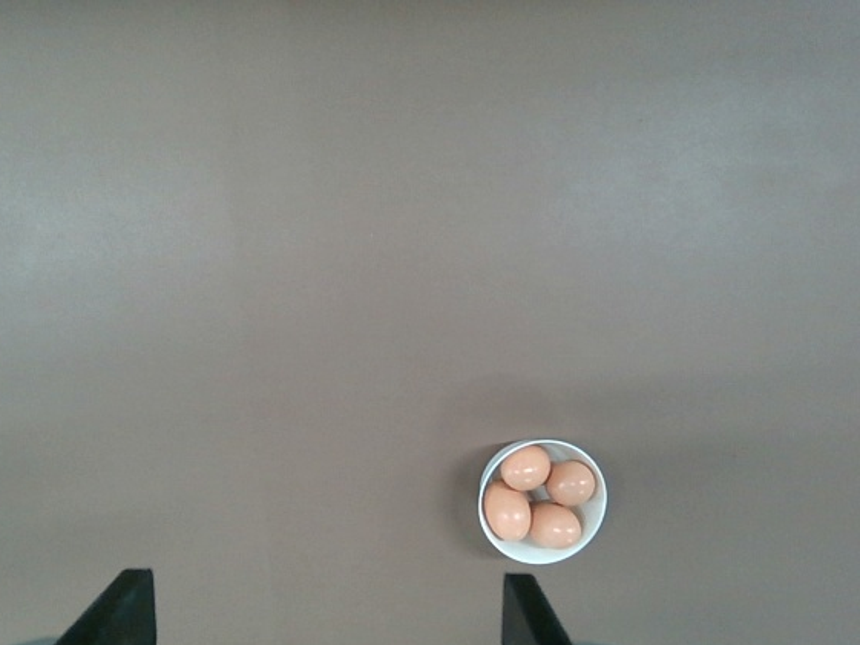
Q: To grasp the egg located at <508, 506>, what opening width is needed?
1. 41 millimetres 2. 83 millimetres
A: 1
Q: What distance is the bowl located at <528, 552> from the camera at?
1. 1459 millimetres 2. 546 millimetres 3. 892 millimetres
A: 2
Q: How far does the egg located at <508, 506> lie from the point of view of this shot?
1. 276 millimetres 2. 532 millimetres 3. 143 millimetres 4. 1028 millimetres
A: 2
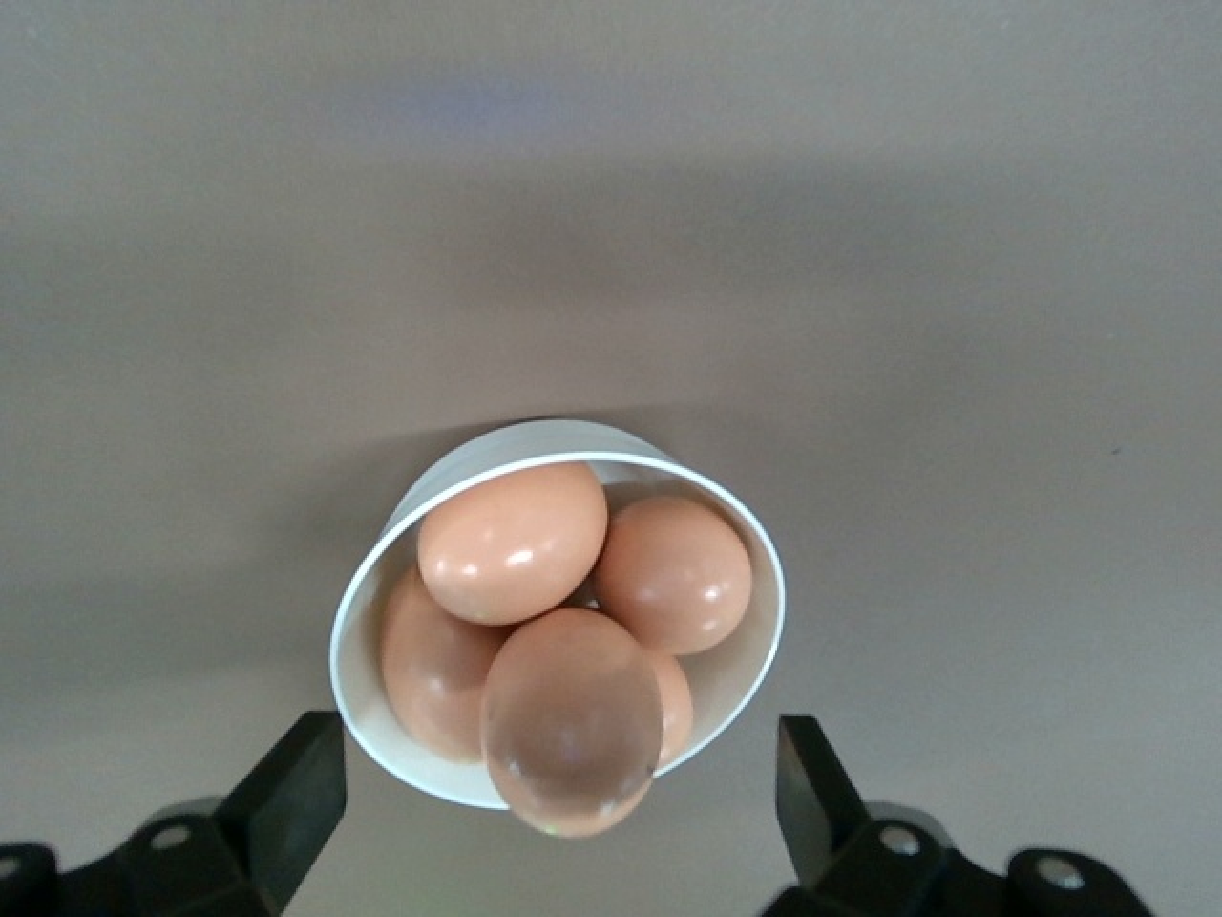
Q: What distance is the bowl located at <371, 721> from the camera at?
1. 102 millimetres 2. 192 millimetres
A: 2
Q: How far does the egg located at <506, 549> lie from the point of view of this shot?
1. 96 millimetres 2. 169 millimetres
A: 2
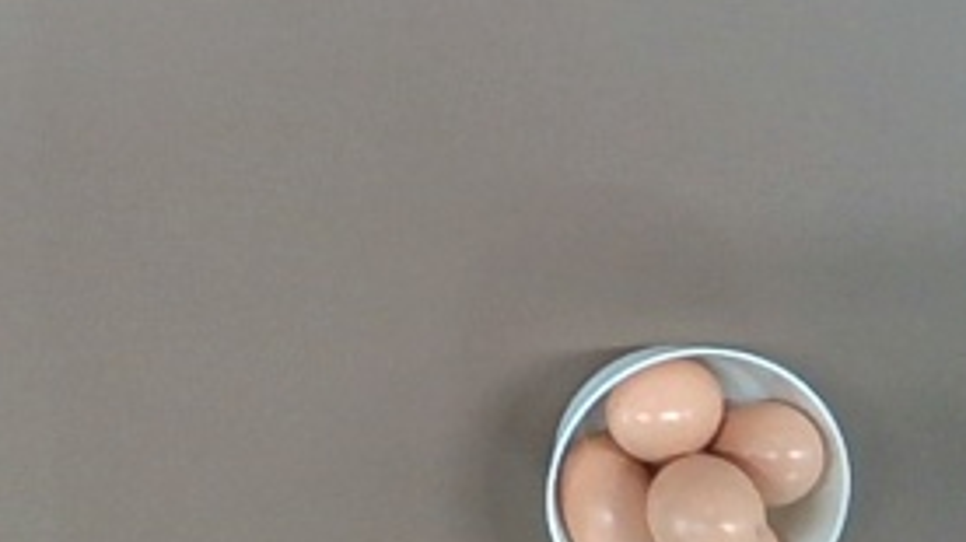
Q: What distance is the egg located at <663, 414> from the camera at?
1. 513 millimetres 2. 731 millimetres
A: 1
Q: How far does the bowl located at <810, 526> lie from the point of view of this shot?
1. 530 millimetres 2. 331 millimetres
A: 1
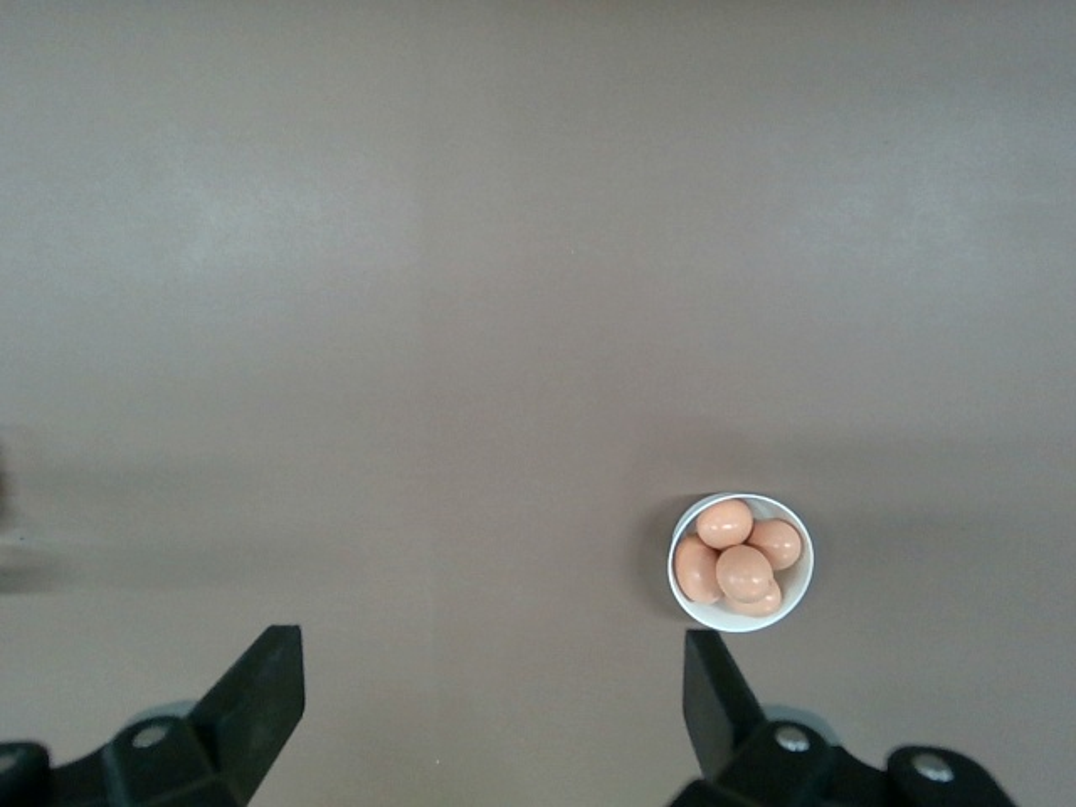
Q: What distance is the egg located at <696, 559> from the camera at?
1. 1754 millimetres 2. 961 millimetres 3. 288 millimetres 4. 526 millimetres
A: 4
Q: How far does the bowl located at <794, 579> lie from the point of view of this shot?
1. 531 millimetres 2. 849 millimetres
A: 1
